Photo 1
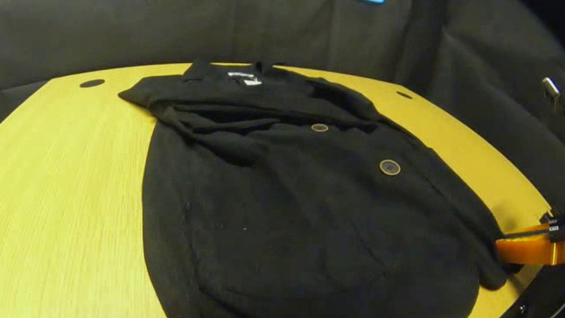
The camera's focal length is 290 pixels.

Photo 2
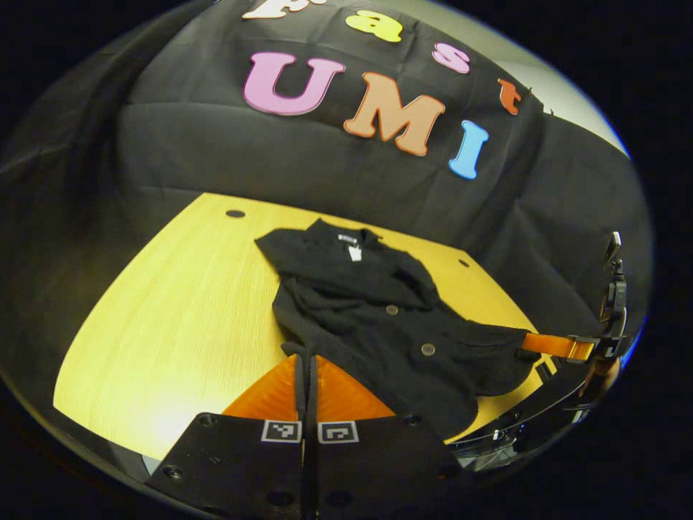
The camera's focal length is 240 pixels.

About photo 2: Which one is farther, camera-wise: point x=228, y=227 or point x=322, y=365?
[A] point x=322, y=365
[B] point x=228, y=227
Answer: [B] point x=228, y=227
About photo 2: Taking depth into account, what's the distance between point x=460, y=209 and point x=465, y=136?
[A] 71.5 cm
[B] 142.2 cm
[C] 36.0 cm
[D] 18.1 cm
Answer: [C] 36.0 cm
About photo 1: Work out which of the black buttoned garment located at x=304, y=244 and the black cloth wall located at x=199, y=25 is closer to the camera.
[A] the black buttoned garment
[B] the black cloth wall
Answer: [A] the black buttoned garment
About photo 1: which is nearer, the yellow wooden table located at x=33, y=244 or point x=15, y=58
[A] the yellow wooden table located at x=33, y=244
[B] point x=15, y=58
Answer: [A] the yellow wooden table located at x=33, y=244
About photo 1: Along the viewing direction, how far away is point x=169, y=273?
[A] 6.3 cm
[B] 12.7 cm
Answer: [B] 12.7 cm
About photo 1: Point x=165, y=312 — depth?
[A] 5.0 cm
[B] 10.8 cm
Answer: [B] 10.8 cm
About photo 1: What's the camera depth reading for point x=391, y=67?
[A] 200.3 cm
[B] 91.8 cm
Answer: [B] 91.8 cm
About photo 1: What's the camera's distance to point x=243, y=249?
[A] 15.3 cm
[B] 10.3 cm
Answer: [A] 15.3 cm
